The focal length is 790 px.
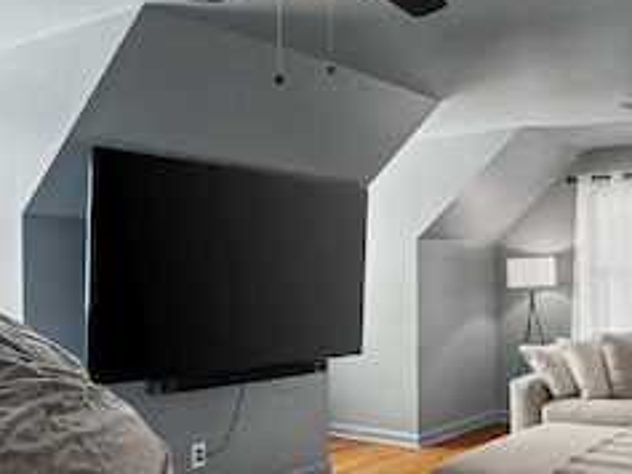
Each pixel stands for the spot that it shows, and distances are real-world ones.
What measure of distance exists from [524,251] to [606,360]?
189cm

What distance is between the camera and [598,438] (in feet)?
11.7

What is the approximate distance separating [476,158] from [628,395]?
6.76ft

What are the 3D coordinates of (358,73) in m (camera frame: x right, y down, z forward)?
(0.26, -0.89, 4.45)

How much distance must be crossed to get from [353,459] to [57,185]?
2831mm

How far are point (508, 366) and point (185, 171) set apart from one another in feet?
13.0

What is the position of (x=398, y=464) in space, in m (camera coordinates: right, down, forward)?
(0.59, 1.60, 5.42)

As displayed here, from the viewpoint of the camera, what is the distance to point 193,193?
4.26m

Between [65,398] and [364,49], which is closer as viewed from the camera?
[65,398]

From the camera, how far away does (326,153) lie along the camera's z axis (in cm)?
492

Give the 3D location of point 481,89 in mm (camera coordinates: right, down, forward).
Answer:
(1000, -873, 4667)

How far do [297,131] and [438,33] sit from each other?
3.94 feet

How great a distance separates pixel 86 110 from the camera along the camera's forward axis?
3821 mm

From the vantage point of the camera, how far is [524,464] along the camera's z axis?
10.7 feet

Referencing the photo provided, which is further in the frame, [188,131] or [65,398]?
[188,131]

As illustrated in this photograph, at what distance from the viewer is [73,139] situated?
3914mm

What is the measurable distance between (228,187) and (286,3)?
4.03ft

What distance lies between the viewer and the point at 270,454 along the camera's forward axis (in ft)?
15.9

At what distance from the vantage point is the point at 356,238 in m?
5.21

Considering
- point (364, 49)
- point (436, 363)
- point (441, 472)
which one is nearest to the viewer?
point (441, 472)

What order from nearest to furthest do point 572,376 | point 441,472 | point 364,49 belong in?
point 441,472 < point 364,49 < point 572,376

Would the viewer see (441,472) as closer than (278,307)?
Yes

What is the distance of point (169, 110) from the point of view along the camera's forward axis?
406cm
